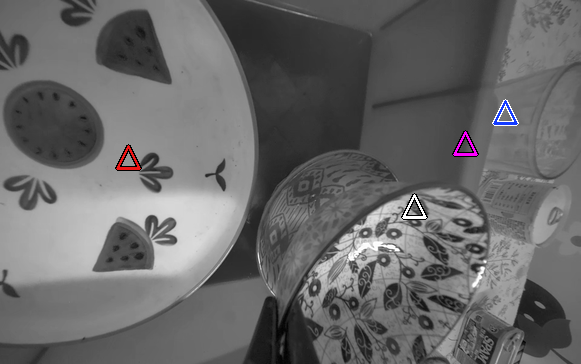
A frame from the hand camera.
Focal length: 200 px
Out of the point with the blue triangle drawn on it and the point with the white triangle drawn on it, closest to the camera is the point with the white triangle drawn on it.
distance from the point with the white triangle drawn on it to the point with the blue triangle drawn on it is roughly 14.6 cm
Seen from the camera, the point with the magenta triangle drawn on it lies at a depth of 12.3 cm.
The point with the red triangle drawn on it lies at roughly 11.9 cm from the camera.
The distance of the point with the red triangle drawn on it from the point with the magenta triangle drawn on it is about 20.2 cm.
